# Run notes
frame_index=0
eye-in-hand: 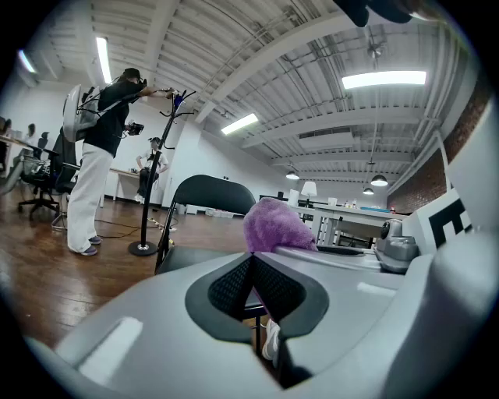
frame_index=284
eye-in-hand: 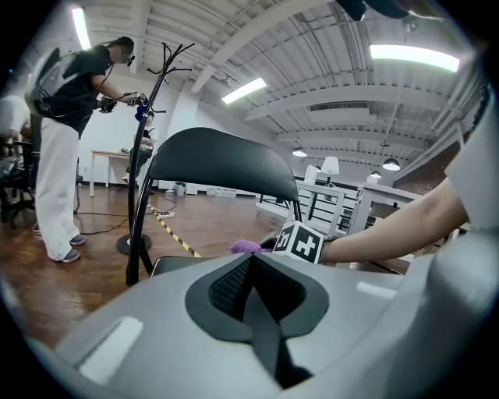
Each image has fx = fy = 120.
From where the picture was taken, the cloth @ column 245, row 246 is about 0.31m away.
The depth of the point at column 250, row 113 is 3.27m.
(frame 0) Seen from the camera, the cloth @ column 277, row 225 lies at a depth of 0.13m.
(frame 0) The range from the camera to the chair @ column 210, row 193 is 0.60m.
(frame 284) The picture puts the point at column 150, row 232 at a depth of 0.91m.
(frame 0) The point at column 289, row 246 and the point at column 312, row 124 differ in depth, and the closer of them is the point at column 289, row 246.
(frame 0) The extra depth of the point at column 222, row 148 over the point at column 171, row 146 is 1.00m.
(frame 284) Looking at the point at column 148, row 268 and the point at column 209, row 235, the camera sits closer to the point at column 148, row 268.
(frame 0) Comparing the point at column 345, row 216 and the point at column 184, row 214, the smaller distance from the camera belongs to the point at column 345, row 216.
